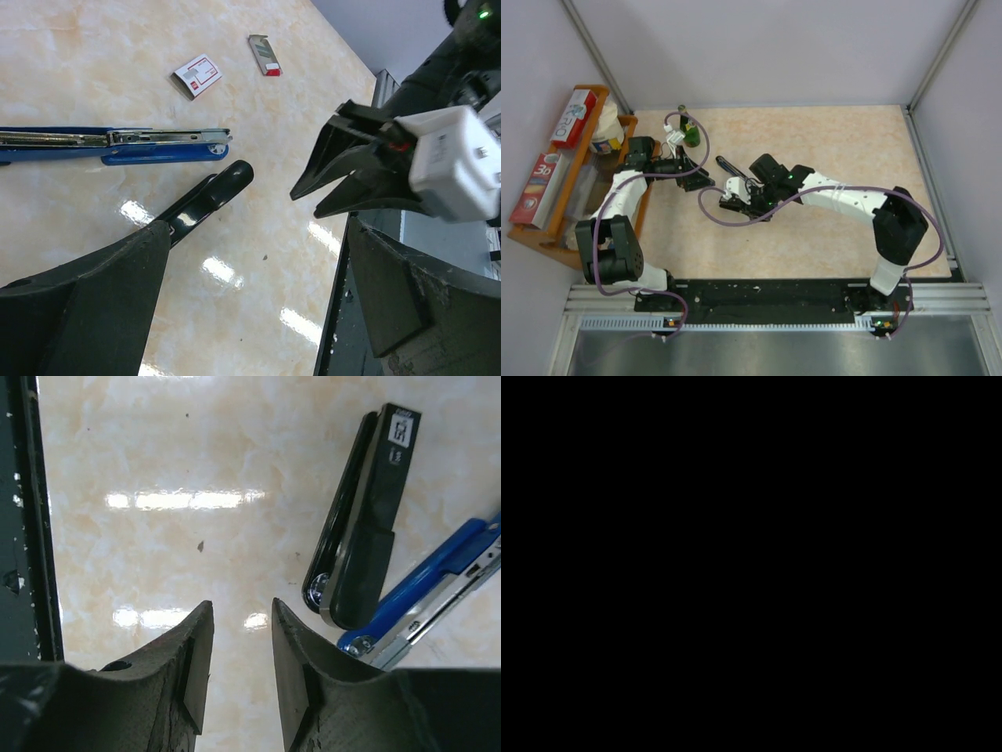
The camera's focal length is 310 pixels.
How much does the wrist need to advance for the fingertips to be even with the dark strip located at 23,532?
9.6 centimeters or so.

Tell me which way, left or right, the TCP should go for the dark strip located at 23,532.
Confirmed: left.

